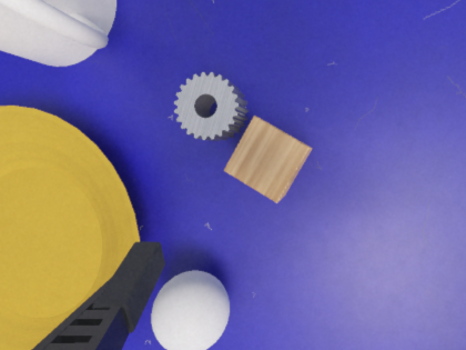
remaining fingertip advance to the plate located at [34, 231]?
9.7 cm along the approach axis.
For alignment with the ball located at [190, 312], what lateral step should the arm take?
5.7 cm left or so.
Checking alignment with the gear located at [202, 102]: does the arm go left or right?
left
lateral offset of the block located at [267, 159] from the gripper fingers?
Looks like 1.8 cm left.
L/R offset to the plate located at [34, 231] from the tips?
Maybe 17.9 cm left.
